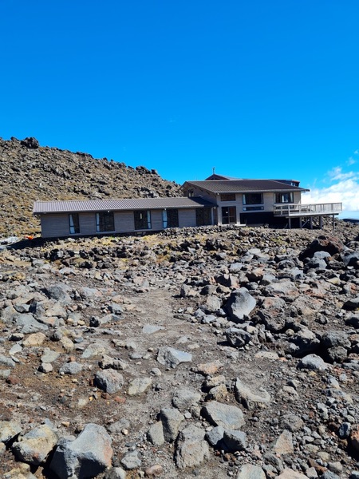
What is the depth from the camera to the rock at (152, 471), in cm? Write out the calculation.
Edge pixels: (144, 474), (162, 468)
Physical size parallel to the image plane ≈ 28.2 cm
Size in the image = √((162 − 144)² + (474 − 468)²) = 19 px
Focal length ≈ 360 px
Depth = focal length × physical size / size in the image = 360 × 28.2 / 19 = 534.3 cm
